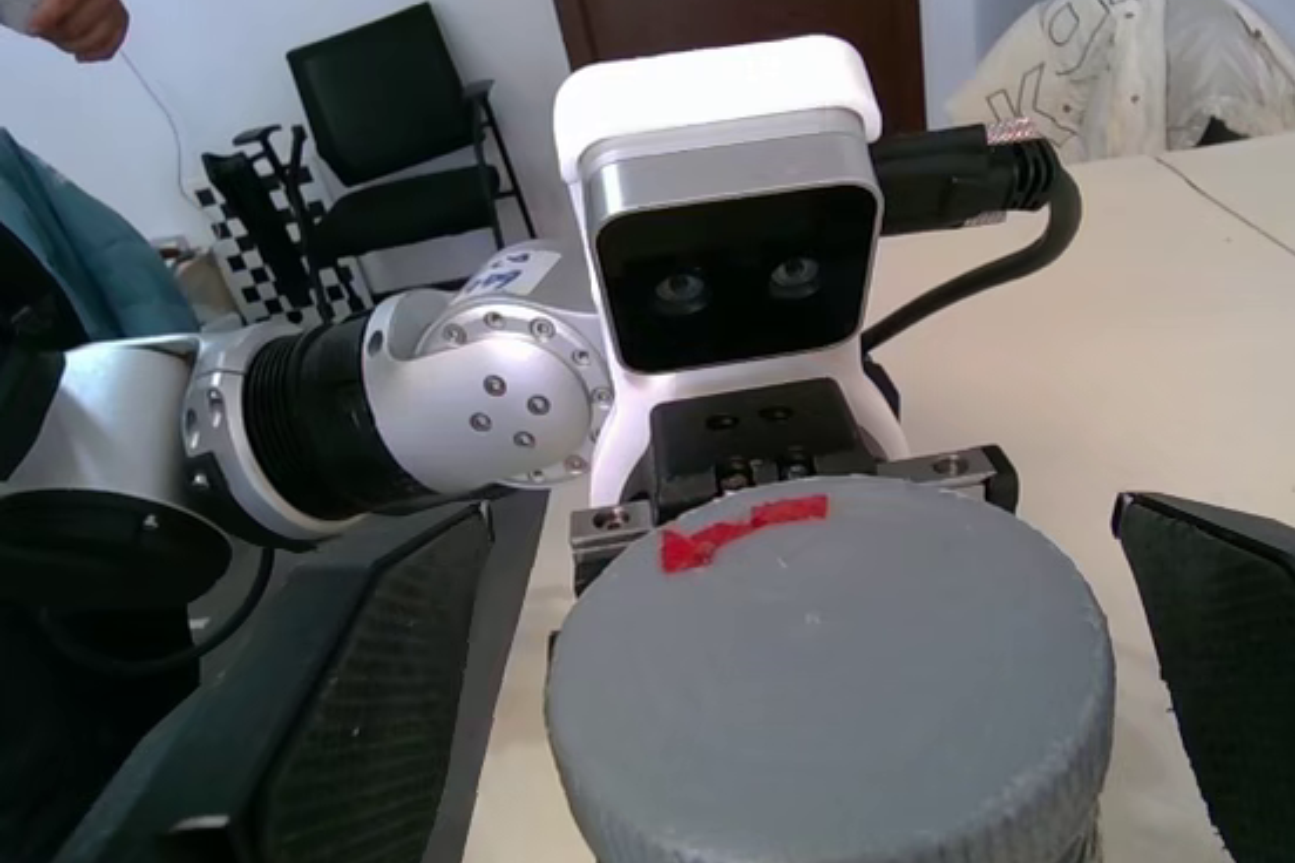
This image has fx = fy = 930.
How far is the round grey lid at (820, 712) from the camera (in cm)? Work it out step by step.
Physical size ≈ 4.4 cm
Endpoints: (547, 712), (1110, 712)
Size in pixels = 1110 − 547 = 563 px
Distance = focal length × physical size ÷ size in pixels = 930 × 4.4 ÷ 563 = 7.3 cm
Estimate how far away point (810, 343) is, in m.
0.163
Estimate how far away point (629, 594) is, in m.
0.084
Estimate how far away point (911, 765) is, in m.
0.065
